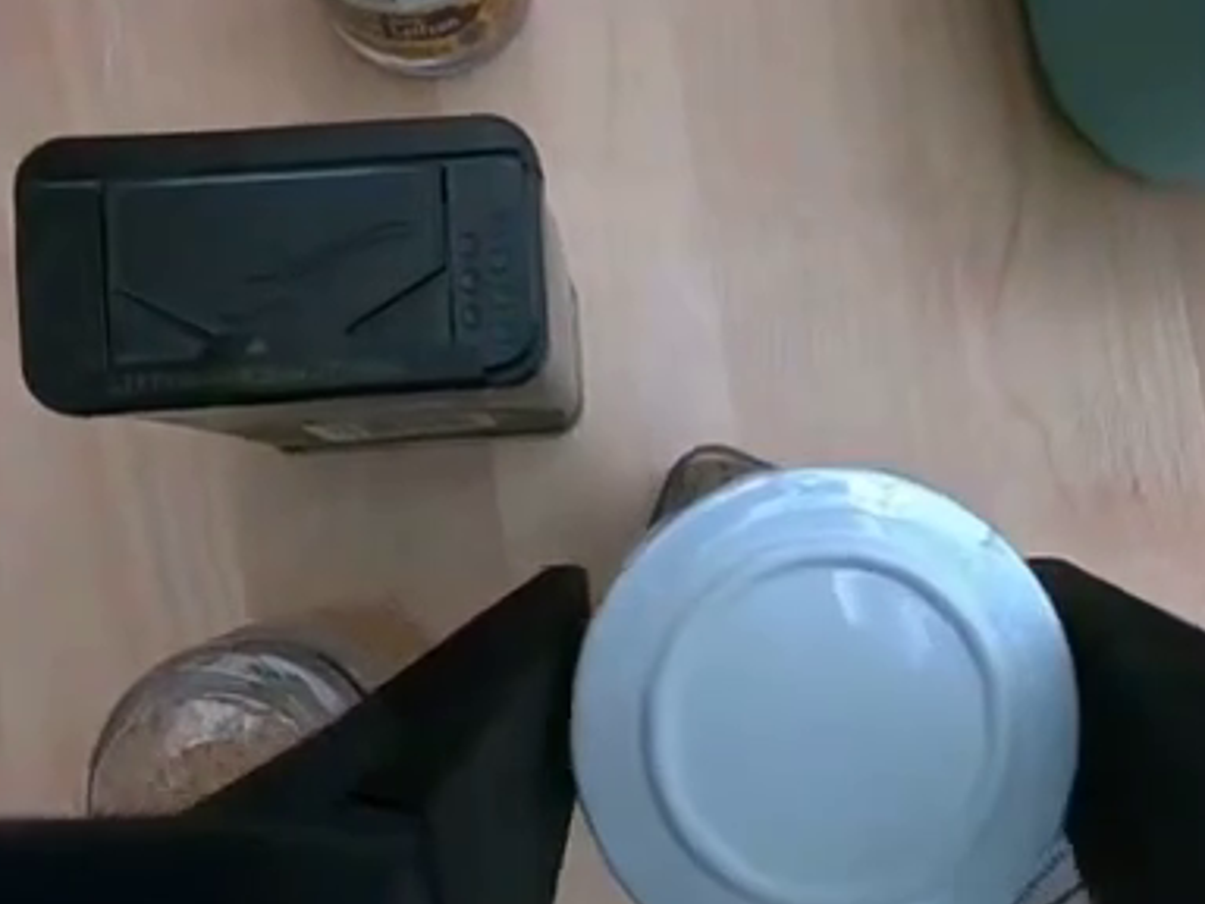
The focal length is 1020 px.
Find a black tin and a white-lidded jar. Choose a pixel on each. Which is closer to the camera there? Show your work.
Black tin: at (296, 280), depth ≈ 10.8 cm
White-lidded jar: at (826, 714), depth ≈ 8.3 cm
Compare the depths: 8.3 < 10.8
Closer to the camera: white-lidded jar
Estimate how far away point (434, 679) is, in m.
0.077
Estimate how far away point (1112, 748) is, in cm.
8.4
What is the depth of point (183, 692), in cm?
13.0
